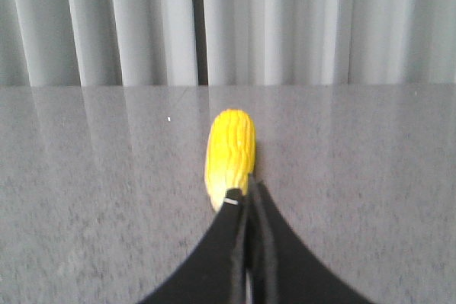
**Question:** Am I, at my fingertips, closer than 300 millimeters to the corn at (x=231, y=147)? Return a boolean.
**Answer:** true

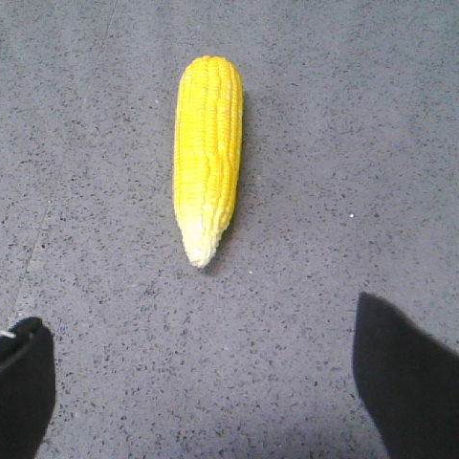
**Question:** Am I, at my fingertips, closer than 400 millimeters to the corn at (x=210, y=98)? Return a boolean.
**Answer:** true

